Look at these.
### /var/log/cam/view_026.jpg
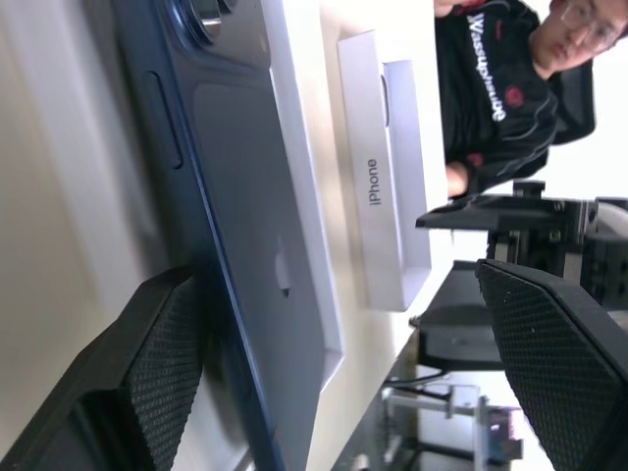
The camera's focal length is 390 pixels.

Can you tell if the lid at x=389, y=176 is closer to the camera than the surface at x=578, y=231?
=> no
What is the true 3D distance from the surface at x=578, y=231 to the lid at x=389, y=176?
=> around 12.0 cm
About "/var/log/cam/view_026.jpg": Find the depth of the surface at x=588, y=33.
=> around 86.0 cm
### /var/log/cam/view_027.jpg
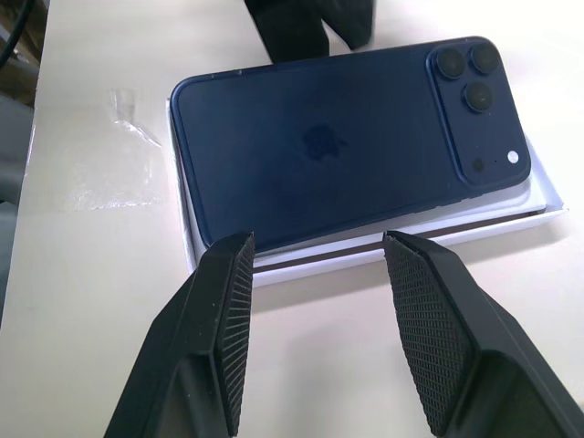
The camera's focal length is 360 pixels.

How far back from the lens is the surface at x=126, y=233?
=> around 16.1 cm
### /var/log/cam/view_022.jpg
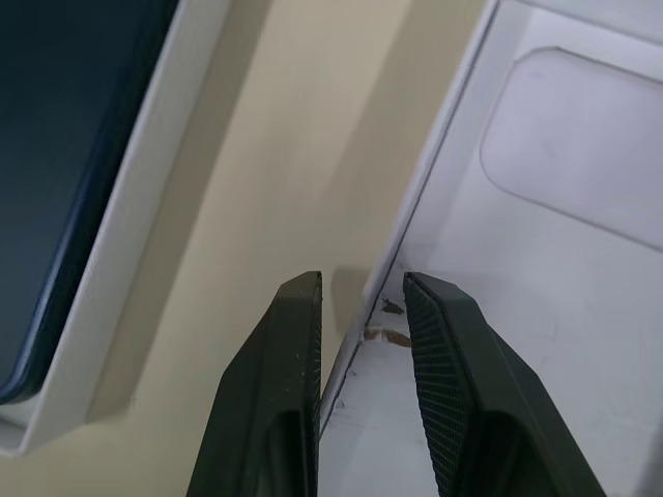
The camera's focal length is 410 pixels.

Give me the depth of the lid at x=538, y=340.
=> around 10.2 cm
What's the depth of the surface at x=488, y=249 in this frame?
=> around 10.6 cm
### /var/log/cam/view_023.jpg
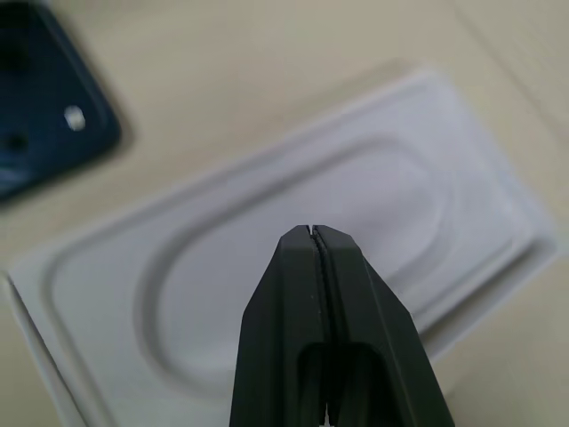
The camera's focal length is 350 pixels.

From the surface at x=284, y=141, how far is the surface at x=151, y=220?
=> around 6.1 cm
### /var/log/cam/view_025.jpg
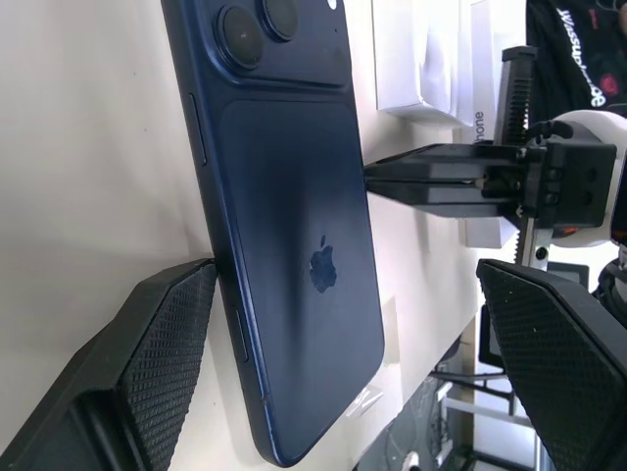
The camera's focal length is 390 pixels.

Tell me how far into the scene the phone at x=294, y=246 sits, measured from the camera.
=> around 11.4 cm
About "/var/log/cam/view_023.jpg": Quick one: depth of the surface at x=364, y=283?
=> around 6.8 cm
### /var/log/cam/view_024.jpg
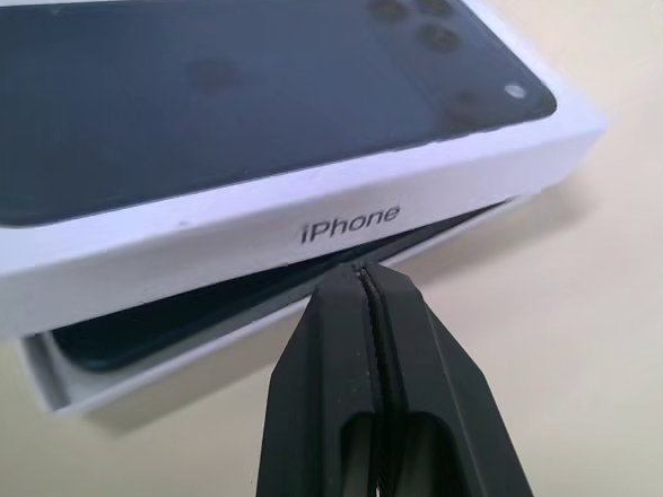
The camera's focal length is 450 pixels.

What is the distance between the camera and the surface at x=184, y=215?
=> around 8.9 cm
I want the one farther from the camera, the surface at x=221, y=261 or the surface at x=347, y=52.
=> the surface at x=347, y=52
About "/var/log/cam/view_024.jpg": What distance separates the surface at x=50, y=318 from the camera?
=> around 9.0 cm
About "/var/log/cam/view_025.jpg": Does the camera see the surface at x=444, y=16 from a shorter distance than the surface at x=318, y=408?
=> no
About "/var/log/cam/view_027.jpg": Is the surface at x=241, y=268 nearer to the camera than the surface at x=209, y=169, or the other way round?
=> the surface at x=241, y=268
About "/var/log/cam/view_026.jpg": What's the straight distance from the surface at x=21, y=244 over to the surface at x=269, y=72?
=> around 9.8 cm
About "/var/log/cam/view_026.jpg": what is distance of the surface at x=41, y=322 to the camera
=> around 9.1 cm
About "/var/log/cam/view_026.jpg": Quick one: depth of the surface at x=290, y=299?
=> around 13.4 cm
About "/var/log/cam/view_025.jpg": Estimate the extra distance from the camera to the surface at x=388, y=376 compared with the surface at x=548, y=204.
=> around 4.2 cm
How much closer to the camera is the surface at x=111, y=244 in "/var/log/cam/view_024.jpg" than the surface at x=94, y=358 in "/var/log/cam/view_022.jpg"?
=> 2.7 cm
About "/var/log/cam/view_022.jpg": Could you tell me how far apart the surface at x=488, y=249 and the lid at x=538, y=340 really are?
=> around 2.6 cm
